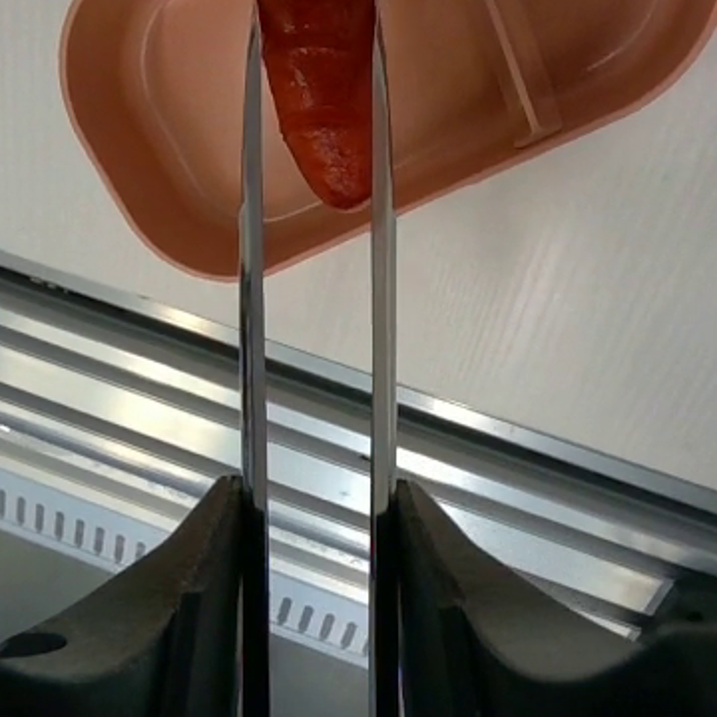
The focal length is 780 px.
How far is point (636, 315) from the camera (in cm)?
27.6
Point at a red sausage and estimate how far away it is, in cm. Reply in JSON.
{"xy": [317, 50], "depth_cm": 17.7}
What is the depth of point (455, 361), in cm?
30.0
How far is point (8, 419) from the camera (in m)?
0.365
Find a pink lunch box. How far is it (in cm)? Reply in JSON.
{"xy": [482, 90], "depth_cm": 24.8}
